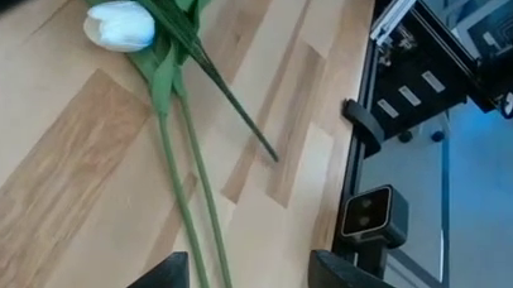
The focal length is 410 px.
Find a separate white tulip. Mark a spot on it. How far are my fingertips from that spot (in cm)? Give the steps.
Where the fingertips would meet: pixel (254, 269), depth: about 11.0 cm
Separate white tulip: pixel (119, 23), depth: about 26.0 cm
Forward = object depth - fingertip depth = 26.0 - 11.0 = 15.0 cm
Right of the fingertips: about -7.2 cm
Down from the fingertips: about -13.1 cm
Total distance = sqrt(forward^2 + right^2 + down^2) = sqrt(15.0^2 + (-7.2)^2 + (-13.1)^2) = 21.2 cm
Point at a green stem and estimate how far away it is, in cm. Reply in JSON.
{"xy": [161, 118], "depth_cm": 29.0}
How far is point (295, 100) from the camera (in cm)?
39.5
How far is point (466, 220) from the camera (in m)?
2.36
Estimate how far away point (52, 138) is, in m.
0.24
